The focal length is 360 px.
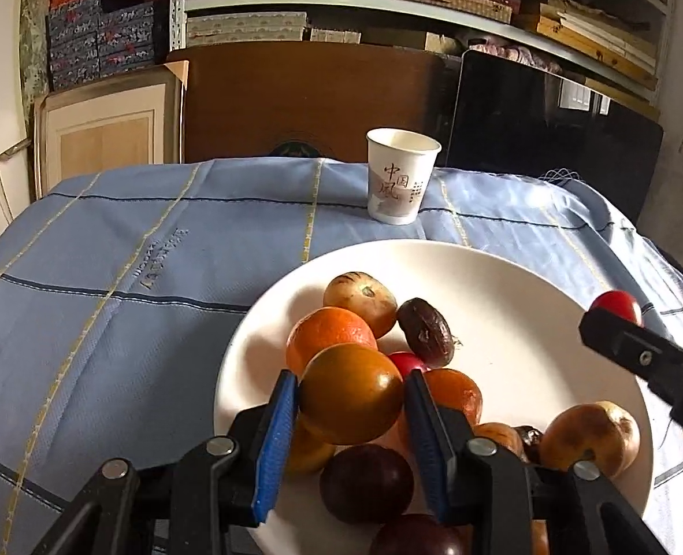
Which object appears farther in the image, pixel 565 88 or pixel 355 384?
pixel 565 88

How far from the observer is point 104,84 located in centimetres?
89.0

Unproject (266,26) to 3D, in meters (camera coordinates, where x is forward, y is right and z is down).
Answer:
(0.920, -0.244, -0.811)

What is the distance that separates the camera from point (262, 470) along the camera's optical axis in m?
0.073

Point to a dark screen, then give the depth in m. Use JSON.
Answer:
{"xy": [546, 131], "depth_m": 0.994}

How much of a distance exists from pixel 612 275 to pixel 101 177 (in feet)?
2.192

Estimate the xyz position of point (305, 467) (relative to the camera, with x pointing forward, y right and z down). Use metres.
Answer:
(0.134, -0.016, 0.080)

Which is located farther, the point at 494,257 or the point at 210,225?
the point at 210,225

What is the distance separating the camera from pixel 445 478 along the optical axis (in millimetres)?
68

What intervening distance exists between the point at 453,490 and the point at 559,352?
0.205m

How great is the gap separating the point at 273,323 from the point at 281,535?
0.116m

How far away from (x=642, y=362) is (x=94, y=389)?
0.935 feet

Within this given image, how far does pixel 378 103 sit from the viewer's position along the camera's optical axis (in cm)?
103.9

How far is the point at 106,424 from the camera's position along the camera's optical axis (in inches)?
6.34

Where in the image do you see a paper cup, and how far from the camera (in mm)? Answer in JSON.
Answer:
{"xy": [401, 184], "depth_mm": 326}

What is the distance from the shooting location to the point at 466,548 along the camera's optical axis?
9.9cm

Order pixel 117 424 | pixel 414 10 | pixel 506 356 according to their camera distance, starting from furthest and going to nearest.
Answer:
1. pixel 414 10
2. pixel 506 356
3. pixel 117 424

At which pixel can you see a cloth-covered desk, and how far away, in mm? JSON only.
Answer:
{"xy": [123, 270], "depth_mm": 267}

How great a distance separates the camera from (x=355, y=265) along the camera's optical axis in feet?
0.798

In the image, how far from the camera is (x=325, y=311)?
17.6 cm
